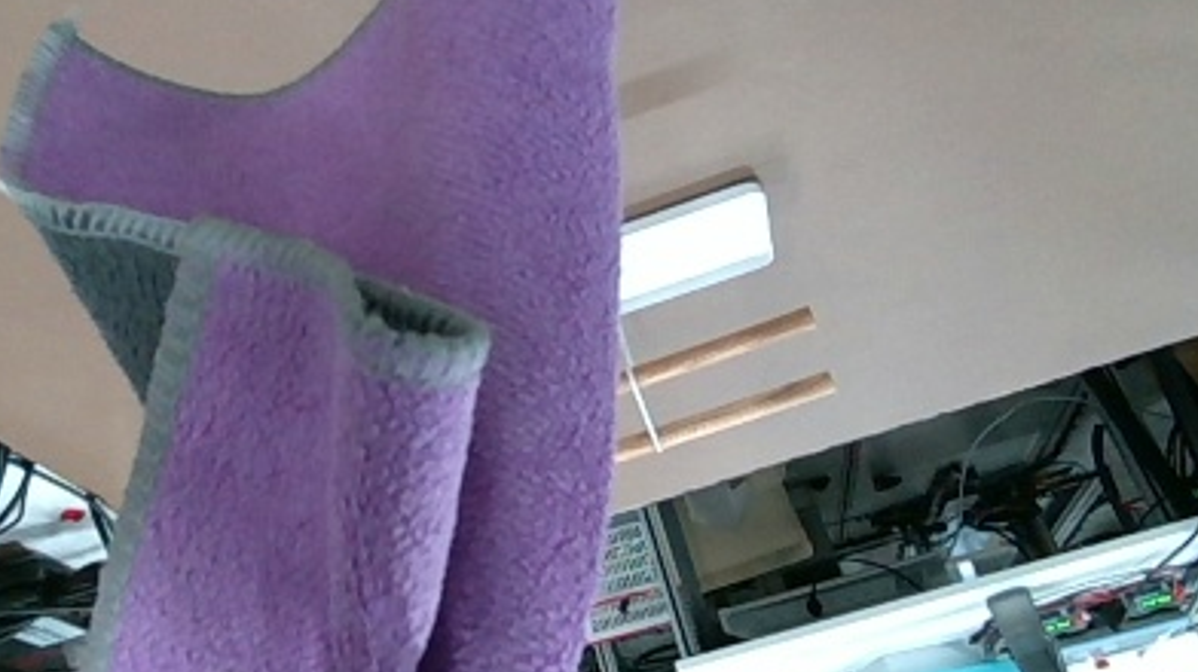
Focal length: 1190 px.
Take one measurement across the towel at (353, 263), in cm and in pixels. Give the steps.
Real size ≈ 7.5 cm
Edge pixels: (58, 261), (614, 266)
Apparent size = sqrt((614 - 58)^2 + (266 - 261)^2) = 556 px
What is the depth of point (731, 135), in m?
0.712
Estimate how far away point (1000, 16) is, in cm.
66.8
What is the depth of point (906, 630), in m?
2.225
